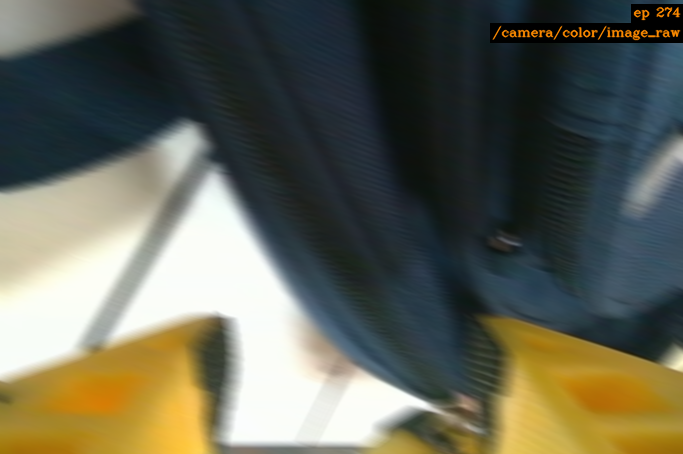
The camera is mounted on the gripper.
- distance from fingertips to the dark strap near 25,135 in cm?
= 6.6
